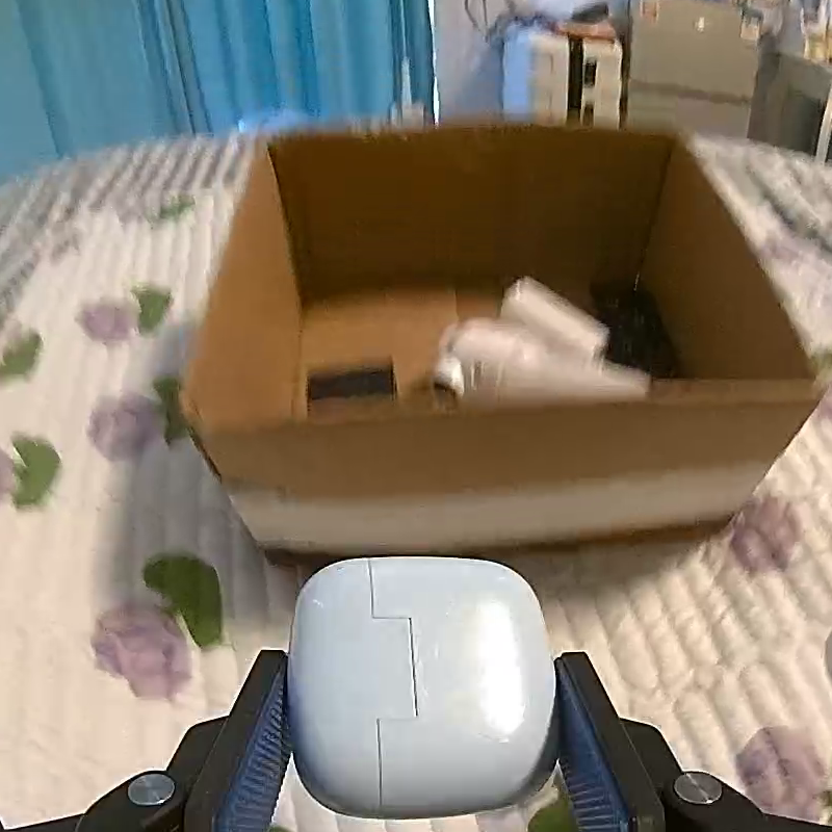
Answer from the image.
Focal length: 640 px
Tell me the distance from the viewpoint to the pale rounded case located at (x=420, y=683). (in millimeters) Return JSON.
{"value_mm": 101}
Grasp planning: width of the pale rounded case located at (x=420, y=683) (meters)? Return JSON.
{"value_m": 0.046}
